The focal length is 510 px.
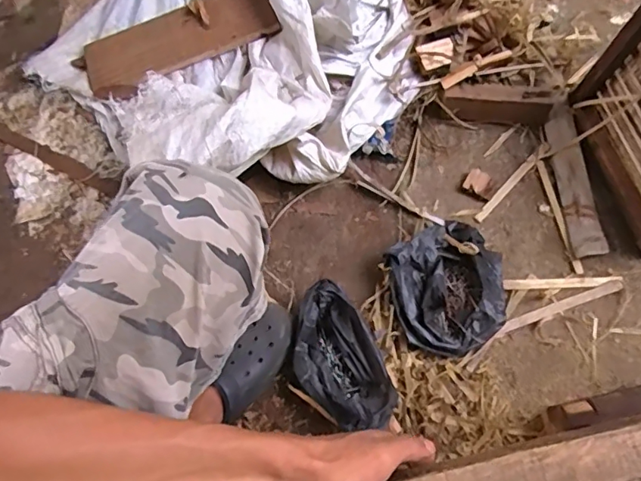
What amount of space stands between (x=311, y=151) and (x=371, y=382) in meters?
0.364

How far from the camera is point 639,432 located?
415mm

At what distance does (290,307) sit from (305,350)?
0.087 metres

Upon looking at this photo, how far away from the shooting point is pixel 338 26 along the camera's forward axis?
2.903 feet

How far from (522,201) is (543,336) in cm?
22.6

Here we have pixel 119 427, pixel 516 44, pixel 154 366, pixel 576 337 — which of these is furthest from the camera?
pixel 516 44

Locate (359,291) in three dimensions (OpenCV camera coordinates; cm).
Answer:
(6.4, 8.3, 84.2)

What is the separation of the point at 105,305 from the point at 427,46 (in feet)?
2.542

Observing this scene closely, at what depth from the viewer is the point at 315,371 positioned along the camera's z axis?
0.729 meters

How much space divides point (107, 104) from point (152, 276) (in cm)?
71.2

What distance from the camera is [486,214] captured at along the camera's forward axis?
2.850 ft

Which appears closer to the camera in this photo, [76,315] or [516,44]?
[76,315]

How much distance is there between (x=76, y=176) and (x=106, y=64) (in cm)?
23.3

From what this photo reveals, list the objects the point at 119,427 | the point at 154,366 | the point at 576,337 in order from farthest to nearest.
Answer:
the point at 576,337
the point at 154,366
the point at 119,427

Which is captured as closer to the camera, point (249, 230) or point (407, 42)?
point (249, 230)

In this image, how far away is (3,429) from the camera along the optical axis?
31.2 centimetres

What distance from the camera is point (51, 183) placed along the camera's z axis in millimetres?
921

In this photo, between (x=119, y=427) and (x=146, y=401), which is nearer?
(x=119, y=427)

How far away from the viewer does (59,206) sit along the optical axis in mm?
914

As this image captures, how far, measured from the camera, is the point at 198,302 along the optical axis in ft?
1.265

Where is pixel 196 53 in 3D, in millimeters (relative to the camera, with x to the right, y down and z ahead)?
(-238, -358, 970)

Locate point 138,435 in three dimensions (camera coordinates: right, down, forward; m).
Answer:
(-0.125, 0.134, 0.348)

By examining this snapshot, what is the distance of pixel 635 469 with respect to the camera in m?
0.406
